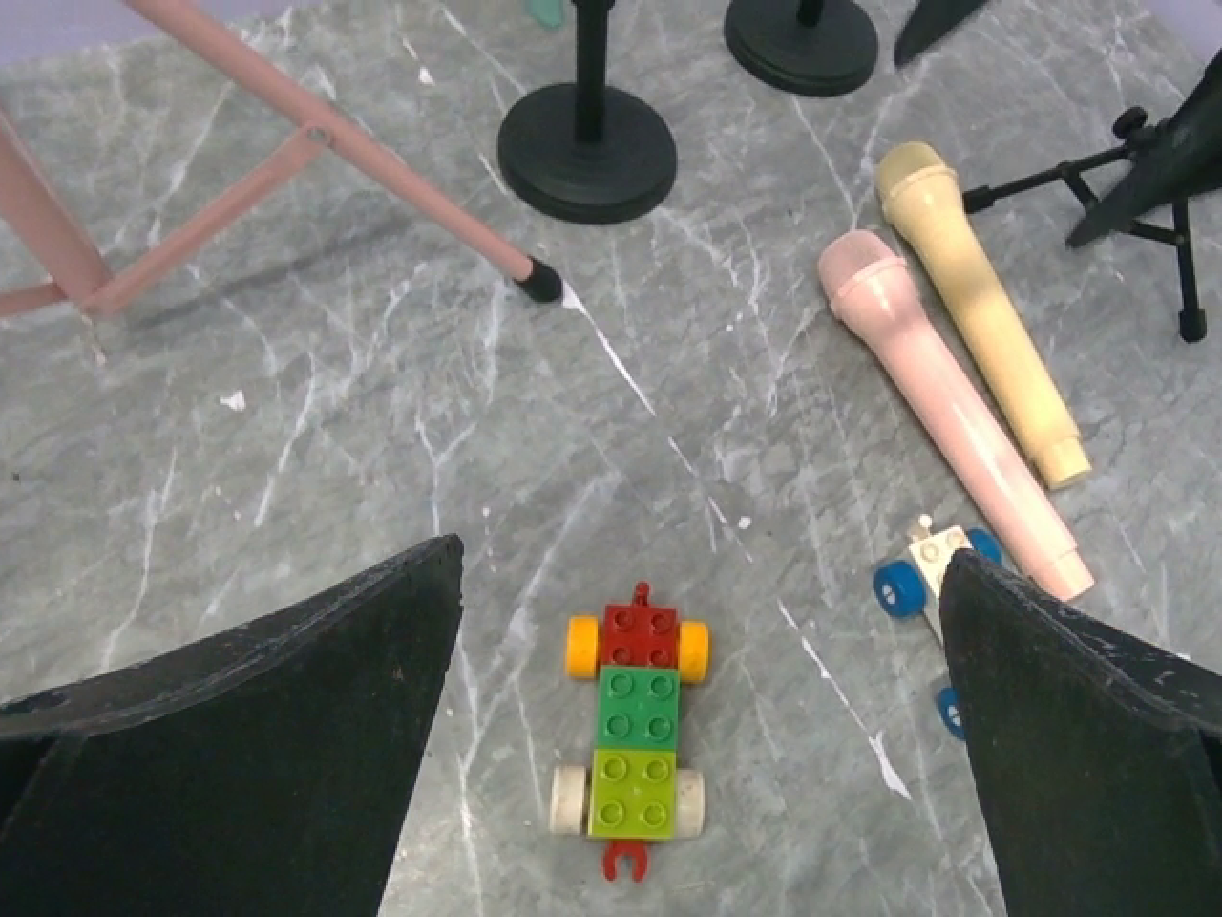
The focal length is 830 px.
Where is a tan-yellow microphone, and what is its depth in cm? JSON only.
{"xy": [917, 182], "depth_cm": 50.1}
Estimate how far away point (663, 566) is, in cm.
40.6
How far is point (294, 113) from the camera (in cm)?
31.6
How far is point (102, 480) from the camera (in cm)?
37.5
